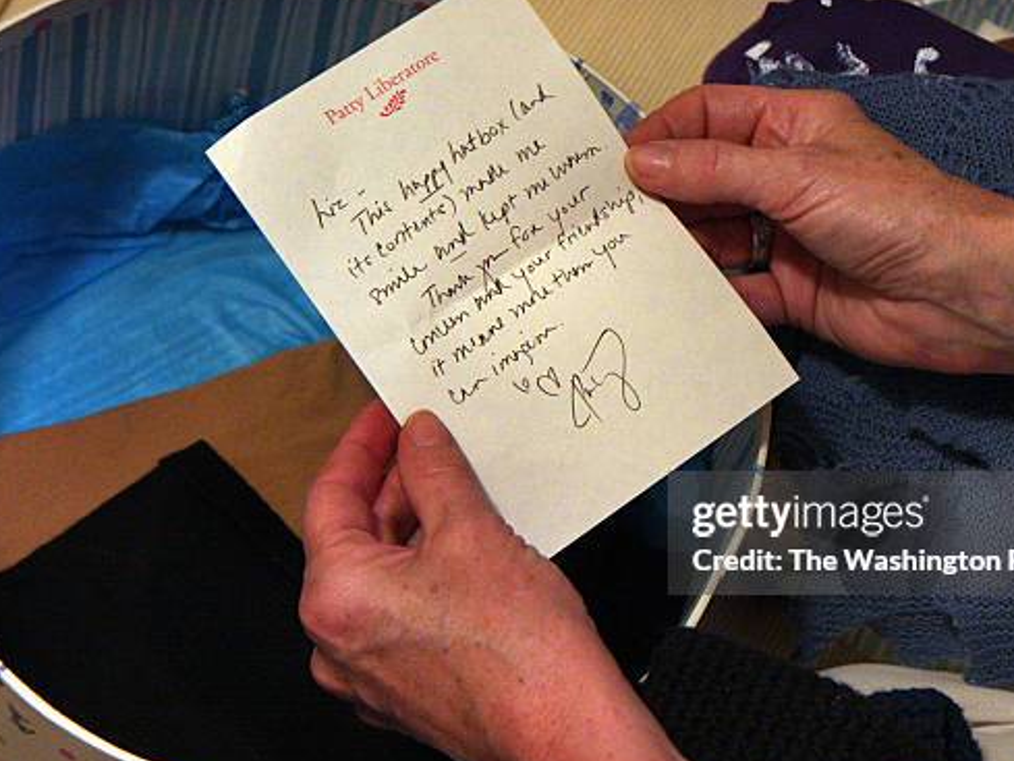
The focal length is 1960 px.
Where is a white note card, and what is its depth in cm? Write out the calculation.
Position in the image: (504, 262)
Opposite edges: (330, 71), (679, 461)
Apparent span = √((679 − 330)² + (461 − 71)²) = 523 px
Physical span ≈ 18.3 cm
Distance = focal length × physical span / apparent span = 1960 × 18.3 / 523 = 68.6 cm
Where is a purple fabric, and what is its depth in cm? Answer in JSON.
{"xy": [861, 44], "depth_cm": 81.8}
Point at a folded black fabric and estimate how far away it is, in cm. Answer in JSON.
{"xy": [235, 635], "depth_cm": 77.1}
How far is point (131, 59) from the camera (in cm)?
82.2
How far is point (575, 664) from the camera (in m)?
0.613
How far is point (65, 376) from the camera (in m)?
0.852
